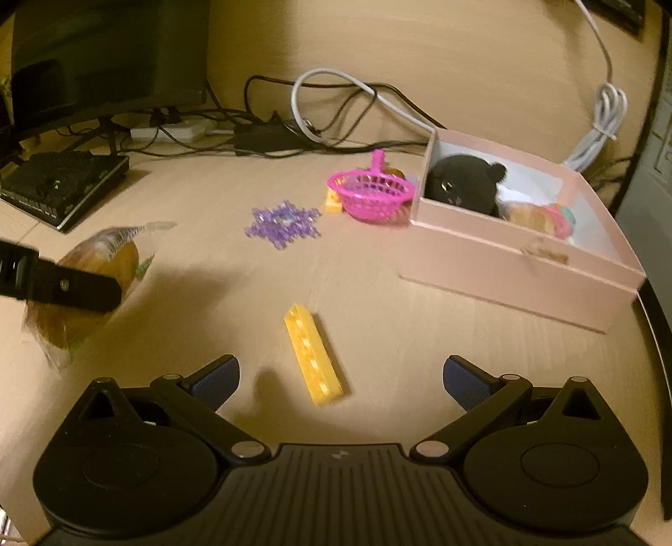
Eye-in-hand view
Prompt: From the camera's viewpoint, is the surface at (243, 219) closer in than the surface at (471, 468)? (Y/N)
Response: N

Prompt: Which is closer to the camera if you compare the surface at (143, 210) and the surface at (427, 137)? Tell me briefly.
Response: Going with the surface at (143, 210).

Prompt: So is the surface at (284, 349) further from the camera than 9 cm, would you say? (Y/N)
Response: Y

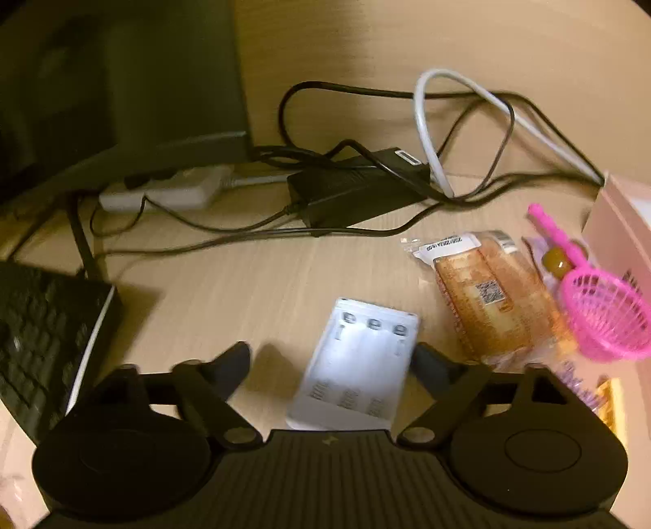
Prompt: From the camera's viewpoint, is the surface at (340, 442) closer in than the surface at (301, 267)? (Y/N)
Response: Y

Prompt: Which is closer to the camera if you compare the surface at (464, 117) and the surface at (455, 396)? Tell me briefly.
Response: Going with the surface at (455, 396).

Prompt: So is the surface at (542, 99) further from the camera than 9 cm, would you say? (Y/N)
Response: Y

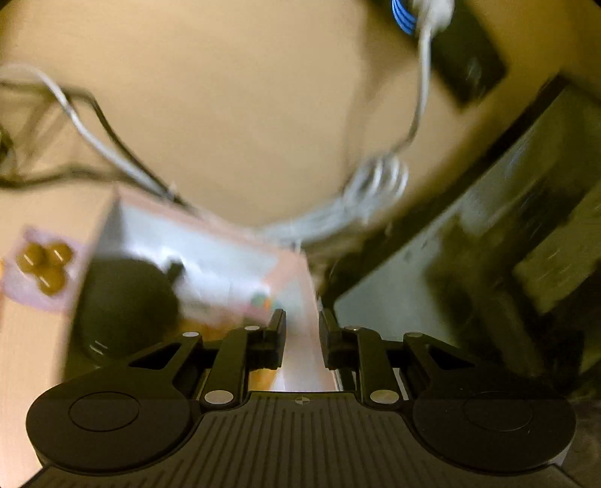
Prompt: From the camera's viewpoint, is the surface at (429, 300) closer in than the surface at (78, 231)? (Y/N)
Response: N

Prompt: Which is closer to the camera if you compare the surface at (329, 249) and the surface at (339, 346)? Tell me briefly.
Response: Going with the surface at (339, 346).

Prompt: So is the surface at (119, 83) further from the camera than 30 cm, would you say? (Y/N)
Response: N

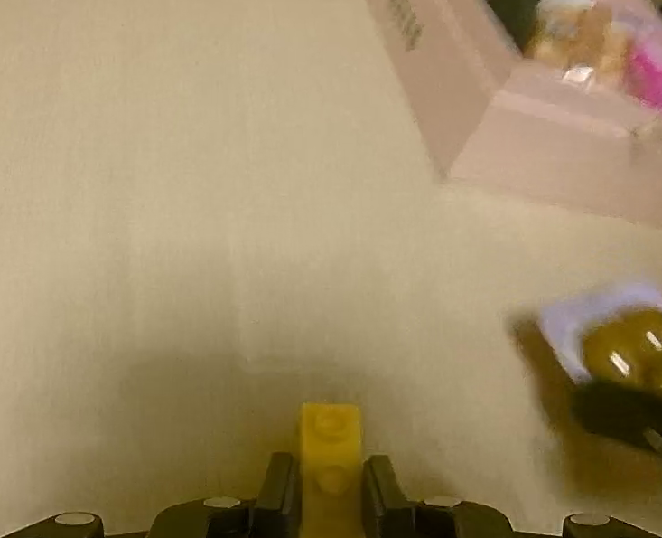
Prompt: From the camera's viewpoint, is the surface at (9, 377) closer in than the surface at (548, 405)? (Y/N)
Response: Y

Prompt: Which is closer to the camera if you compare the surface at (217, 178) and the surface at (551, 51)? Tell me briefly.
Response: Going with the surface at (217, 178).

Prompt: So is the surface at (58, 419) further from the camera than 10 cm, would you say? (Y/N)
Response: Y

